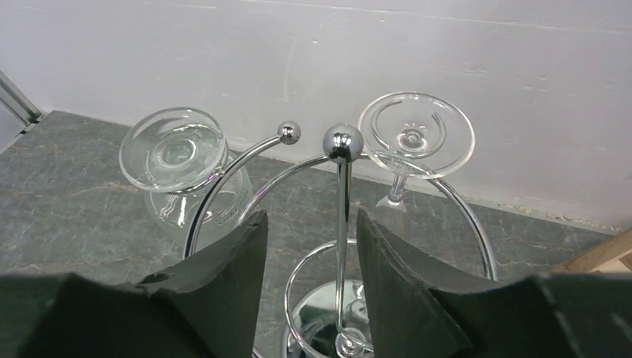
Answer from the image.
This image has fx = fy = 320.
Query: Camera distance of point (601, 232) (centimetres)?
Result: about 40.8 cm
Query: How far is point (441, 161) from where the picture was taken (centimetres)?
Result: about 18.9 cm
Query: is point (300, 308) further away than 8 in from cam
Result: yep
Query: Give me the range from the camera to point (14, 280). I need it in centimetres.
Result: about 3.4 cm
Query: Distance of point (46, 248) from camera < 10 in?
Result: nope
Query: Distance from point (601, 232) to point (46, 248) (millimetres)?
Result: about 736 mm
